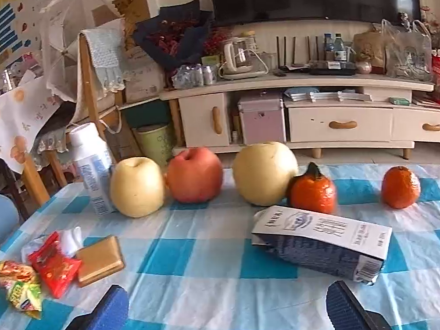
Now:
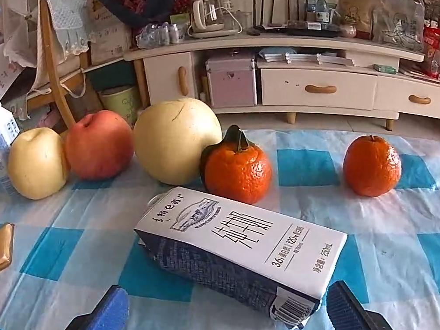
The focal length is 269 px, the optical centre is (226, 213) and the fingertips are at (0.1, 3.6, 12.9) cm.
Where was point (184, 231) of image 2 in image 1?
[295, 230]
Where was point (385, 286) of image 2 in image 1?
[417, 261]
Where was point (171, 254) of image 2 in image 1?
[288, 245]
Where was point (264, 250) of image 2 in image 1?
[347, 237]
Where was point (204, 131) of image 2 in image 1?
[290, 166]
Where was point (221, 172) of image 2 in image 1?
[306, 194]
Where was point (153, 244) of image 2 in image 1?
[273, 241]
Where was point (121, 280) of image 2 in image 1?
[243, 270]
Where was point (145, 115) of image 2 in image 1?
[243, 153]
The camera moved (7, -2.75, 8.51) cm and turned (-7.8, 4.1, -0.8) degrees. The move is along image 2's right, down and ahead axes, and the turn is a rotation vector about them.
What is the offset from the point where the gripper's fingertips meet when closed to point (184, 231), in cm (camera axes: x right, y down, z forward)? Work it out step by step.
Match in image 1: (295, 230)
Lens distortion: small
Corrected for the turn = (295, 230) rotated by (7.8, -4.1, 0.8) degrees = (275, 194)
Disparity in x = 275 - 184 = 91 px
Pixels from centre = 275 - 226 = 49 px
Depth = (focal length × move right - pixels from centre × move ahead) / disparity = (269 × 7 - 49 × 8.51) / 91 = (1883 - 416.99) / 91 = 1466.01 / 91 = 16.1 cm
Right of the camera = (x - centre x) × depth / focal length = (184 - 226) × 16.1 / 269 = -2.5 cm
Down from the camera = (y - centre y) × depth / focal length = (231 - 213) × 16.1 / 269 = 1.1 cm
Offset = (right, down, depth) - fingertips = (-2.5, 1.1, 16.1) - (0.1, 3.6, 12.9) = (-2.6, -2.5, 3.2) cm
Between the fingers? no
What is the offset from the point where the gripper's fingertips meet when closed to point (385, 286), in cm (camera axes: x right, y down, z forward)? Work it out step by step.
Match in image 1: (417, 261)
Lens distortion: significant, but it mostly cancels in the depth
Corrected for the turn = (417, 261) rotated by (7.8, -4.1, 0.8) degrees = (386, 225)
Disparity in y = 225 - 286 = -61 px
Pixels from centre = 225 - 213 = 12 px
Depth = (focal length × move down - pixels from centre × move ahead) / disparity = (269 × (-2.75) - 12 × 8.51) / (-61) = (-739.75 - 102.12) / (-61) = -841.87 / (-61) = 13.8 cm
Right of the camera ≈ 9.6 cm
Down from the camera ≈ 4.5 cm
Offset = (right, down, depth) - fingertips = (9.6, 4.5, 13.8) - (0.1, 3.6, 12.9) = (9.5, 0.9, 0.9) cm
Between the fingers? no
